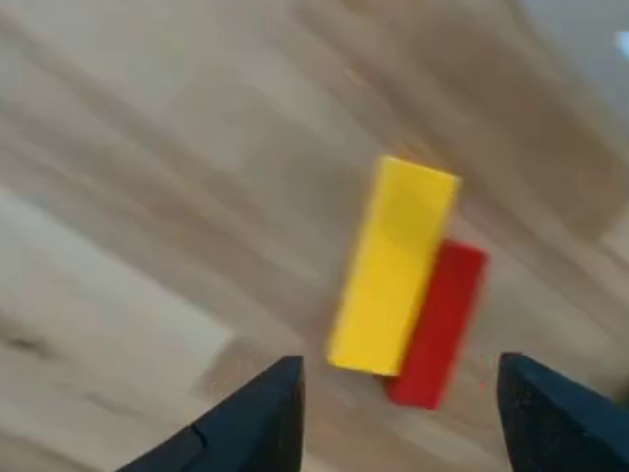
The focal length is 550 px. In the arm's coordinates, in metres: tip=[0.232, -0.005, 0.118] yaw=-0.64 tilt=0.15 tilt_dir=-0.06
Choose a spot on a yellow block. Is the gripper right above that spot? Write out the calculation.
Yellow block: at (393, 265)
Spot straight below the gripper: (342, 241)
Gap right in the picture ≈ 0.020 m
Gap up in the picture ≈ -0.009 m
Picture right, in the arm's axes = (cos(yaw), sin(yaw)) = (cos(-0.64), sin(-0.64)) = (0.802, -0.597)
Picture up, in the arm's axes = (-sin(yaw), cos(yaw)) = (0.597, 0.802)
Move = gap right × picture right + gap up × picture up = 0.020 × (0.802, -0.597) + (-0.009) × (0.597, 0.802) = (0.011, -0.019) m
New position = tip + move = (0.232, -0.005) + (0.011, -0.019) = (0.243, -0.024) m
Distance to move = √(0.011² + (-0.019)²) = 0.022 m
Lined up (within 0.02 m)? 0.022 ≥ 0.02, so no
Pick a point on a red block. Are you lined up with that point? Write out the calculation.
Red block: at (437, 326)
Spot straight below the gripper: (342, 241)
Gap right in the picture ≈ 0.040 m
Gap up in the picture ≈ -0.037 m
Picture right, in the arm's axes = (cos(yaw), sin(yaw)) = (cos(-0.64), sin(-0.64)) = (0.802, -0.597)
Picture up, in the arm's axes = (-sin(yaw), cos(yaw)) = (0.597, 0.802)
Move = gap right × picture right + gap up × picture up = 0.040 × (0.802, -0.597) + (-0.037) × (0.597, 0.802) = (0.010, -0.054) m
New position = tip + move = (0.232, -0.005) + (0.010, -0.054) = (0.242, -0.059) m
Distance to move = √(0.010² + (-0.054)²) = 0.055 m
Lined up (within 0.02 m)? 0.055 ≥ 0.02, so no
